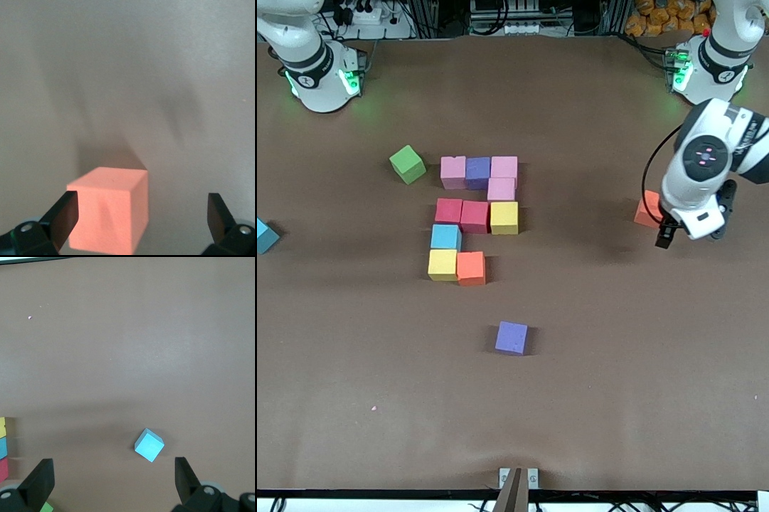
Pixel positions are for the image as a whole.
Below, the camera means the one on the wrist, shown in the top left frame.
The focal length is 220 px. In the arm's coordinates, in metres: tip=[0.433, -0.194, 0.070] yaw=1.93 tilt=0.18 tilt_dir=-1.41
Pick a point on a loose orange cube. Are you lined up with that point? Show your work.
Loose orange cube: pixel (109, 208)
Going straight down, the gripper lands at: (159, 174)
Gap right in the picture ≈ -0.033 m
Gap up in the picture ≈ -0.012 m
Picture right, in the arm's axes = (cos(yaw), sin(yaw)) = (cos(1.93), sin(1.93)) = (-0.352, 0.936)
Picture up, in the arm's axes = (-sin(yaw), cos(yaw)) = (-0.936, -0.352)
Move = gap right · picture right + gap up · picture up = -0.033 · (-0.352, 0.936) + (-0.012) · (-0.936, -0.352) = (0.023, -0.027) m
Goal = tip + move = (0.433, -0.194) + (0.023, -0.027) = (0.456, -0.221) m
Length of the move = √(0.023² + (-0.027)²) = 0.035 m
Lined up (within 0.02 m)? 0.035 ≥ 0.02, so no
